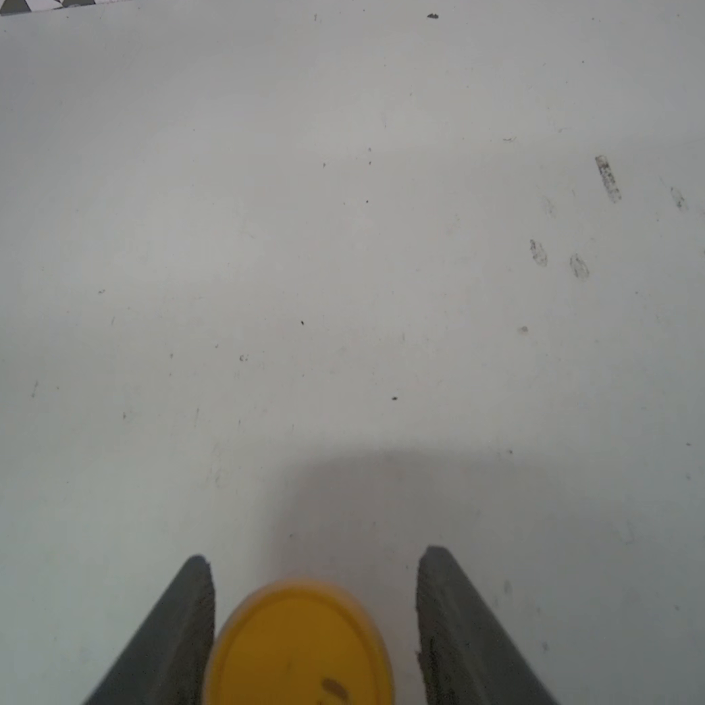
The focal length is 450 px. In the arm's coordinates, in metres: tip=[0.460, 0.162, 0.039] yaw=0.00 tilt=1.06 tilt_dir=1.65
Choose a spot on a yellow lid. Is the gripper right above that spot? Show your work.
Yellow lid: at (298, 646)
Where the gripper would land: (312, 580)
Gap right in the picture ≈ -0.003 m
Gap up in the picture ≈ -0.011 m
Picture right, in the arm's axes = (cos(yaw), sin(yaw)) = (cos(0.00), sin(0.00)) = (1.000, 0.000)
Picture up, in the arm's axes = (-sin(yaw), cos(yaw)) = (0.000, 1.000)
Move = gap right · picture right + gap up · picture up = -0.003 · (1.000, 0.000) + (-0.011) · (0.000, 1.000) = (-0.003, -0.011) m
New position = tip + move = (0.460, 0.162) + (-0.003, -0.011) = (0.457, 0.151) m
Distance to move = √((-0.003)² + (-0.011)²) = 0.011 m
Lined up (within 0.02 m)? 0.011 < 0.02, so yes
